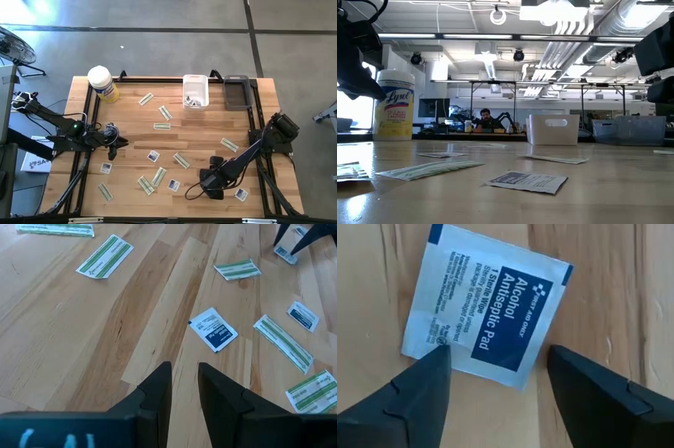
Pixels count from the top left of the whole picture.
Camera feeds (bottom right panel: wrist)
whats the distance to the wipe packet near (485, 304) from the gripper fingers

~2.6 cm

